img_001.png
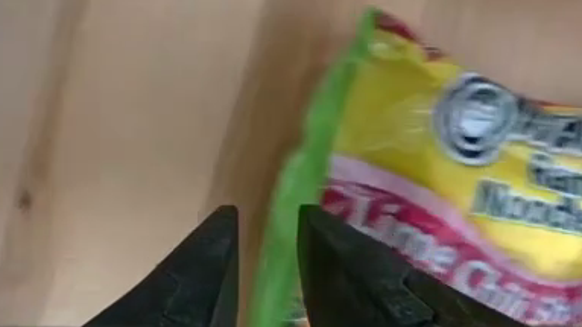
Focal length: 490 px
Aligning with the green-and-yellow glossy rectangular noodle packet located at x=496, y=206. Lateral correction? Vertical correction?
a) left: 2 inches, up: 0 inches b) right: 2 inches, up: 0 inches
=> b
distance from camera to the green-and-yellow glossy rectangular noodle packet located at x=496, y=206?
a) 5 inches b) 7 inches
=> a
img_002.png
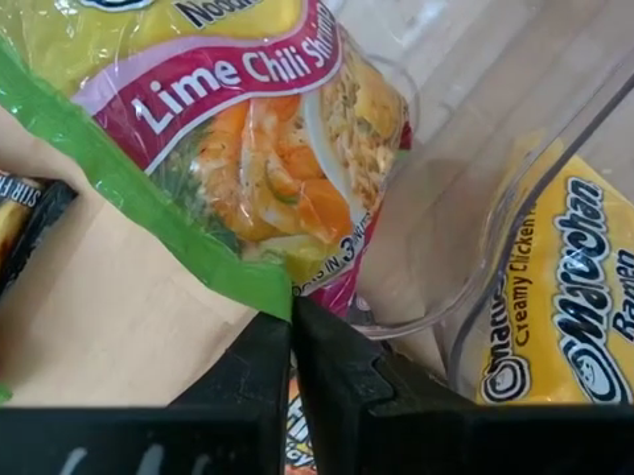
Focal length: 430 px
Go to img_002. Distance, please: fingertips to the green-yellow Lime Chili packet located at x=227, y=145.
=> 2 inches
